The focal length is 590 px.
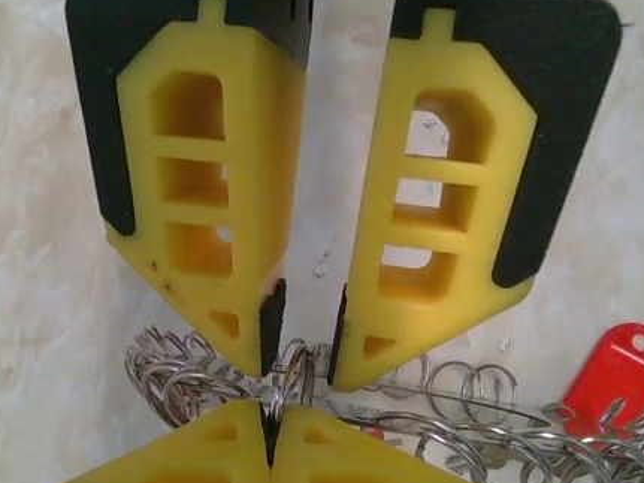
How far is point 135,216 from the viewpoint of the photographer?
8.9cm

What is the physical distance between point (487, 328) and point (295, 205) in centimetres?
9.9

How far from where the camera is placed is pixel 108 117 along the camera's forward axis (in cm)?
8.1

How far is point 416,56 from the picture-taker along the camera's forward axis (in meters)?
0.072

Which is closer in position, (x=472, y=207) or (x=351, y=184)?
(x=472, y=207)

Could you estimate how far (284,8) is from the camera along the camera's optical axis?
0.093 meters

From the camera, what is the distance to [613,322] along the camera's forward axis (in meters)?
0.221

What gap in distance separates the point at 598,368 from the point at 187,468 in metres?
0.183

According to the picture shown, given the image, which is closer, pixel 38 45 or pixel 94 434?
pixel 94 434

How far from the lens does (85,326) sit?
0.969 feet

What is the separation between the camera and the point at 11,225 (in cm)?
33.1

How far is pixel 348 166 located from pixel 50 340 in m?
0.181

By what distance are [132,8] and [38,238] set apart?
0.933 feet

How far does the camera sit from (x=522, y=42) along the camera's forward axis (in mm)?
70

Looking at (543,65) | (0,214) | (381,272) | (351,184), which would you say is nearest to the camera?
(543,65)

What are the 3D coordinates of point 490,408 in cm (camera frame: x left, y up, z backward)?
(-6.1, -6.1, -22.3)

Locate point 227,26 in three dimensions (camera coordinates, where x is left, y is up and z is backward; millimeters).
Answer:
(12, 27, -73)
